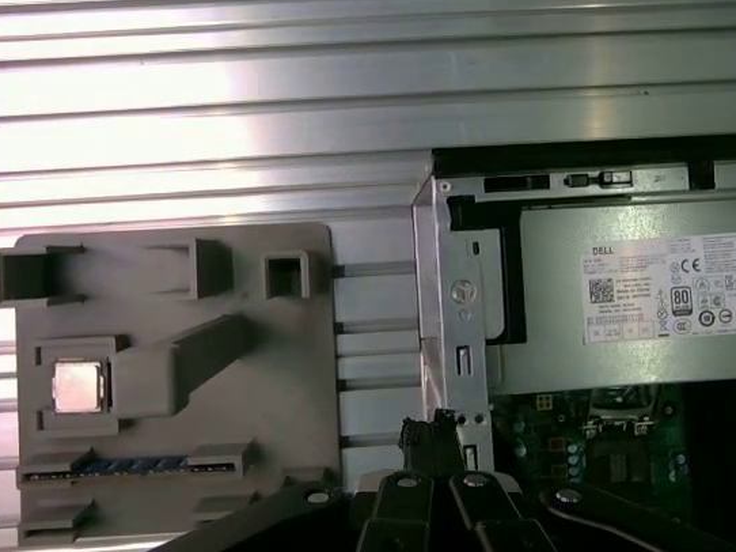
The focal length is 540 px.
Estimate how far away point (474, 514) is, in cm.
9.8
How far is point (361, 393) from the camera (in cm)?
37.8
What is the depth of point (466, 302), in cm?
21.0
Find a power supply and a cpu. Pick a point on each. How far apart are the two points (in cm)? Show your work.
Power supply: pixel (644, 294), depth ≈ 22.5 cm
Cpu: pixel (79, 386), depth ≈ 35.4 cm
Gap in the image plane ≈ 32.5 cm
Depth gap = 35.4 − 22.5 = 12.9 cm
Distance = √(gap in the image plane² + depth gap²) = √(32.5² + 12.9²) = 35.0 cm
